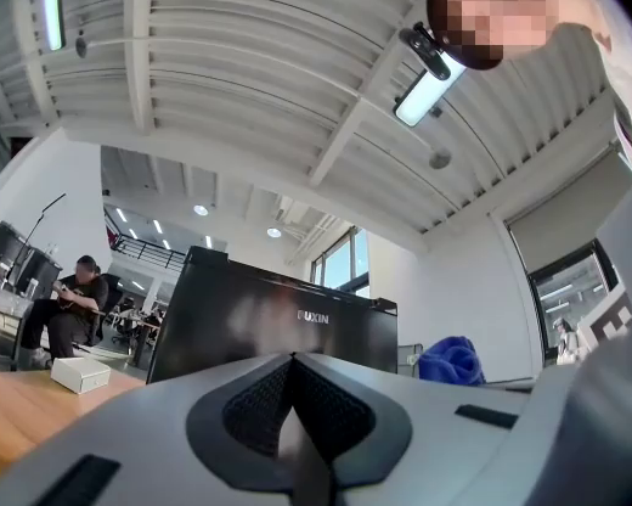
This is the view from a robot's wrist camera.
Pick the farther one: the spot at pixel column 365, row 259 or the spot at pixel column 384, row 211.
spot at pixel column 365, row 259
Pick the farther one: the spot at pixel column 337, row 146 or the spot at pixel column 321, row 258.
spot at pixel column 321, row 258
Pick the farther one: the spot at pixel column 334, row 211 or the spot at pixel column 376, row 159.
spot at pixel column 334, row 211
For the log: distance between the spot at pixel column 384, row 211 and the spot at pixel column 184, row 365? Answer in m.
2.6
